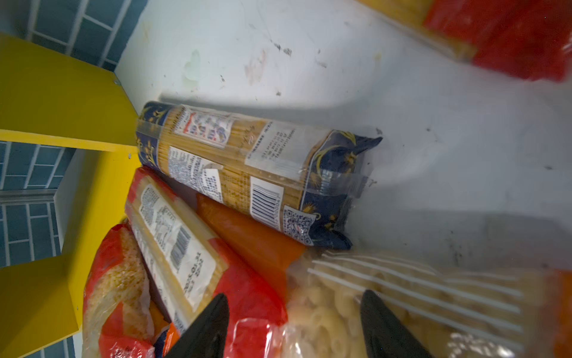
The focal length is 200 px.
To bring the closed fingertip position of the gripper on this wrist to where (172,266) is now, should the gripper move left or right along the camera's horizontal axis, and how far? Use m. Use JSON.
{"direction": "left", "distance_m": 0.091}

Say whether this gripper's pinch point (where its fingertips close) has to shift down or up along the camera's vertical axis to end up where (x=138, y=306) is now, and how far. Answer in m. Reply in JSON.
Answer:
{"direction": "down", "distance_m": 0.088}

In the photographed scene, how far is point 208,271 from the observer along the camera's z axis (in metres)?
0.131

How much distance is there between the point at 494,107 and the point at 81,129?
368mm

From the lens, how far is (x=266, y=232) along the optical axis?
0.145 metres

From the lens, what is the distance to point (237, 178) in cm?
15.0

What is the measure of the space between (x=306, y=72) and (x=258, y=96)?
0.049 m

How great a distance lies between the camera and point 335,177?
11.9 centimetres

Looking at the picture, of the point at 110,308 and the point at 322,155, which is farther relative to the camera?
the point at 110,308

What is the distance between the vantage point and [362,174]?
0.138 m

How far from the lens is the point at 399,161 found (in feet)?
0.426

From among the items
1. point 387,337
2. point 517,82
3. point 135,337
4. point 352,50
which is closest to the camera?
point 387,337

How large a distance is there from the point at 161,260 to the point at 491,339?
0.675 ft

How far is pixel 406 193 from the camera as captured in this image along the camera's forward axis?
12.8 cm

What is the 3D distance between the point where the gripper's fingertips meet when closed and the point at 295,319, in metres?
0.019

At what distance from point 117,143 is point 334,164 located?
0.272 meters

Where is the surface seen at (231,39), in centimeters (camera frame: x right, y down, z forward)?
(-6.0, -13.9, 20.5)

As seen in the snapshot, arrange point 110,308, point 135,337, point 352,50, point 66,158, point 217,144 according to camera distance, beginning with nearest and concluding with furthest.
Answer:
point 352,50 → point 217,144 → point 135,337 → point 110,308 → point 66,158

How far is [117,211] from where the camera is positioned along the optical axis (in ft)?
1.103

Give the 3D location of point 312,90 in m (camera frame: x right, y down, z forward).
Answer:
(0.017, -0.072, 0.160)

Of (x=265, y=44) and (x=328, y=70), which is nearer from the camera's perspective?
(x=328, y=70)

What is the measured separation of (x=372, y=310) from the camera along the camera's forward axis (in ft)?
0.264

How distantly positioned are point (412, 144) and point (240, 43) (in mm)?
181

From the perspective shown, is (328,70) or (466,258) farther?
(328,70)

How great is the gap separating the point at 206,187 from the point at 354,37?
157 millimetres

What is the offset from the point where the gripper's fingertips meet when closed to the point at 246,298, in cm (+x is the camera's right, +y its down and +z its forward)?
(-2.3, 0.6, 1.7)

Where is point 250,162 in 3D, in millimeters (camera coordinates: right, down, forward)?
(-28, -16, 144)
